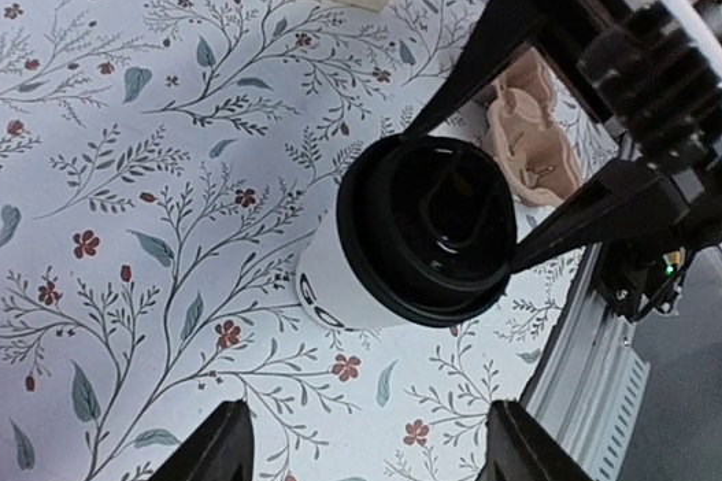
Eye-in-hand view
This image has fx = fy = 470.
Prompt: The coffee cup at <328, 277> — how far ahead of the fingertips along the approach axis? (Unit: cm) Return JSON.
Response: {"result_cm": 11.4}

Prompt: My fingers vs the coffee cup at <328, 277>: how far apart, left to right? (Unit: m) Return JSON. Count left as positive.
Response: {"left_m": 0.020}

